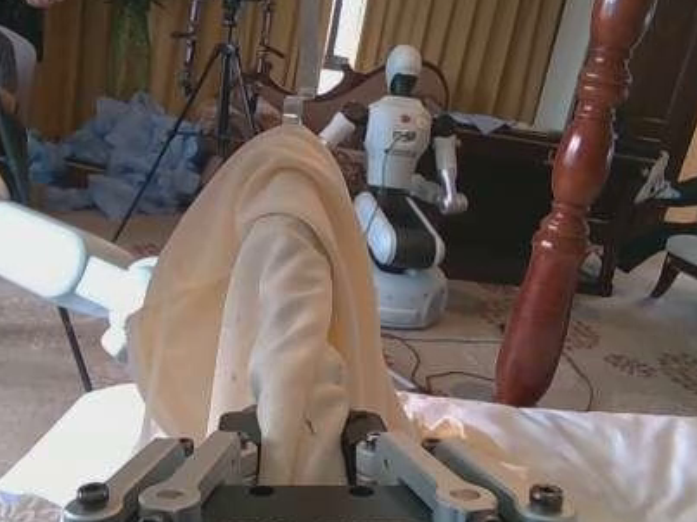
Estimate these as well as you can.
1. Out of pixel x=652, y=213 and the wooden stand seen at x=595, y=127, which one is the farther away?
Pixel x=652, y=213, by depth.
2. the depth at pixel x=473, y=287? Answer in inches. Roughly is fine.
Pixel x=473, y=287 sits about 147 in away.
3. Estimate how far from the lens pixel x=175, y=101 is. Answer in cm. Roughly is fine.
Around 474 cm.
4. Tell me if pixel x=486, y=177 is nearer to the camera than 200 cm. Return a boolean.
False
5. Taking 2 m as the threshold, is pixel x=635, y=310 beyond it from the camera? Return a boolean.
True
